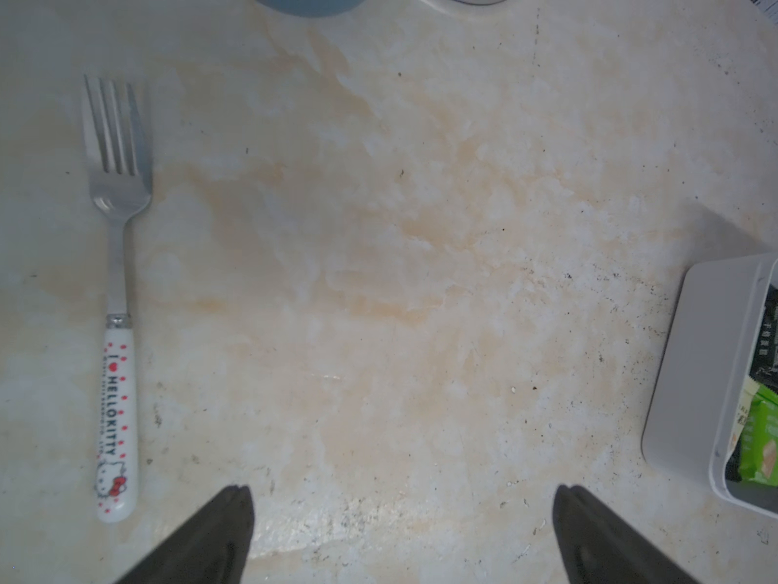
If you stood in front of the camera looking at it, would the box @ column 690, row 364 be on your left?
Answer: yes
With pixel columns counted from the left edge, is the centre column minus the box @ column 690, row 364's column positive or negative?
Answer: negative
